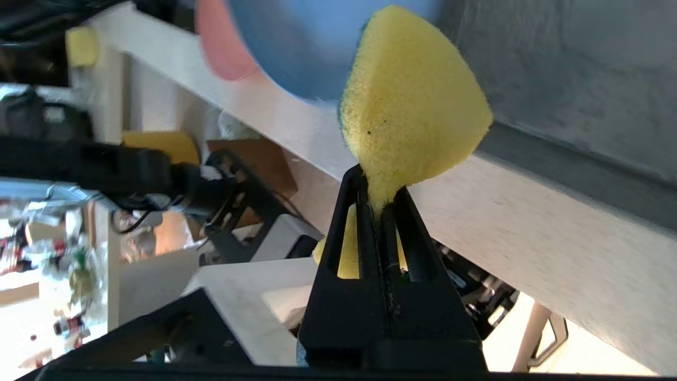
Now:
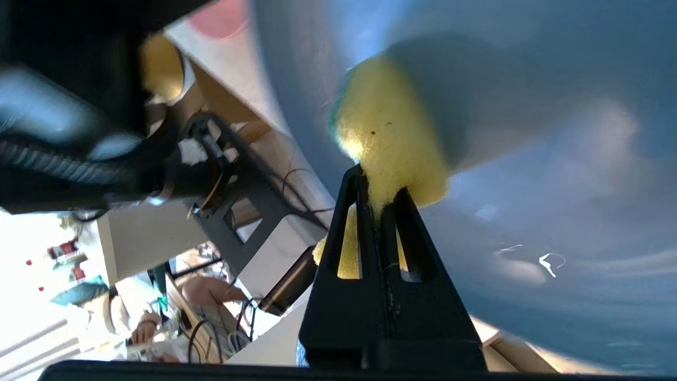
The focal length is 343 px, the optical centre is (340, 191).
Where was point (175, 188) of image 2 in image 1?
[194, 198]
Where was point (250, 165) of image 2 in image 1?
[255, 182]
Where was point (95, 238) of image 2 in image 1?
[102, 310]
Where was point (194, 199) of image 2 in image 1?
[207, 213]
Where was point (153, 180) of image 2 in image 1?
[179, 183]
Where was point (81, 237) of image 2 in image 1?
[89, 311]
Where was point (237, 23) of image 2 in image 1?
[248, 66]
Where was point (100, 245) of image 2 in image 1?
[106, 317]
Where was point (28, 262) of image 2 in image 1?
[32, 337]
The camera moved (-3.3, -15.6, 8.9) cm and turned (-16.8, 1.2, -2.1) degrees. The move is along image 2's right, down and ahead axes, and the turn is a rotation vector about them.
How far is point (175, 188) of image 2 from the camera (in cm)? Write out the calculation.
Match in image 1: (194, 198)
Lens distortion: small
Corrected for the turn = (194, 198) rotated by (16.8, -1.2, 2.1) degrees = (181, 89)
Shift in y = 89 - 188 = -99 px
Pixels from centre = 89 - 191 = -102 px
Depth = (focal length * move down - pixels from centre * move ahead) / shift = (343 * (-15.6) - (-102) * 8.9) / (-99) = (-5350.8 - (-907.8)) / (-99) = -4443 / (-99) = 44.9 cm
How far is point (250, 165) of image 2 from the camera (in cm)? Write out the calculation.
Match in image 1: (255, 182)
Lens distortion: small
Corrected for the turn = (255, 182) rotated by (16.8, -1.2, 2.1) degrees = (245, 74)
Shift in y = 74 - 165 = -91 px
Pixels from centre = 74 - 191 = -117 px
Depth = (focal length * move down - pixels from centre * move ahead) / shift = (343 * (-15.6) - (-117) * 8.9) / (-91) = (-5350.8 - (-1041.3)) / (-91) = -4309.5 / (-91) = 47.4 cm
